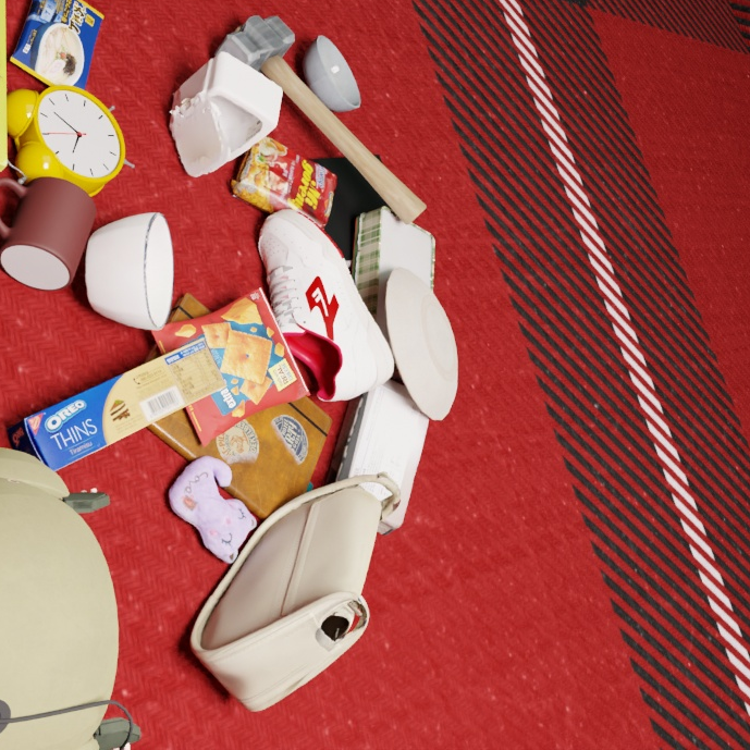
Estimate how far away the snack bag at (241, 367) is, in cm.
105.1
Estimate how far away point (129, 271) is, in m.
0.952
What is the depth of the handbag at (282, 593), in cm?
96.8
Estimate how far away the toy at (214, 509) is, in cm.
100.3
